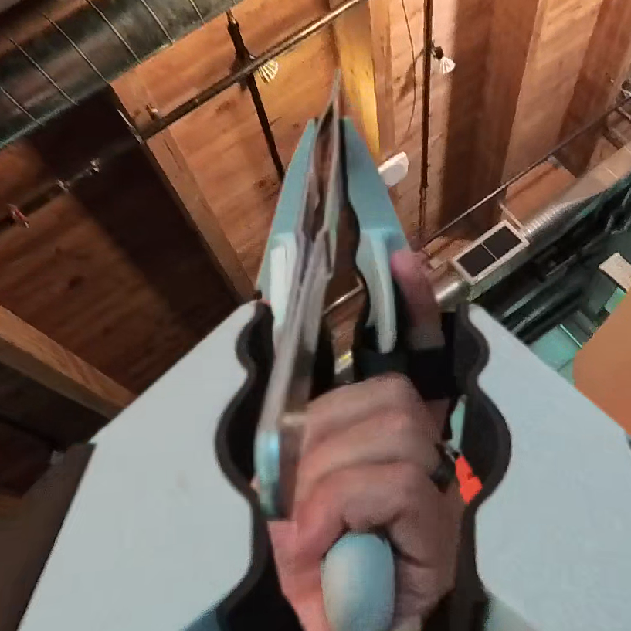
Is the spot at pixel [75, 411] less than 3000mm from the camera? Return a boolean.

false

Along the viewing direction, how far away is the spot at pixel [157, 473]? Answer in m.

I'd say 0.088m.

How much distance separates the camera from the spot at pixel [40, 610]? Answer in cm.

About 6.9cm.

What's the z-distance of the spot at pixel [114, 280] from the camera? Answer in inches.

160.2in from the camera.

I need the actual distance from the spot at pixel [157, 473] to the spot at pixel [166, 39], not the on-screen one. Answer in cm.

Close to 221.6cm.

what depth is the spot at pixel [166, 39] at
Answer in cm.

Approximately 208.3cm.

